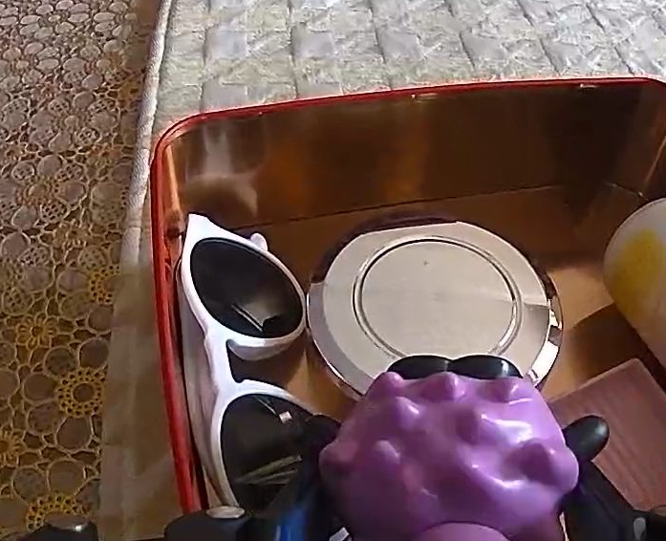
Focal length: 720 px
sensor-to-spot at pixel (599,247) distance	25.2 cm
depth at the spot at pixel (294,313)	21.4 cm
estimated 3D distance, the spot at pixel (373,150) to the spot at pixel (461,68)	12.7 cm
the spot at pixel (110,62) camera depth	34.4 cm
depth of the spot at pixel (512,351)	19.3 cm
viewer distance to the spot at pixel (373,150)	23.4 cm
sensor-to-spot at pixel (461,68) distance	33.6 cm
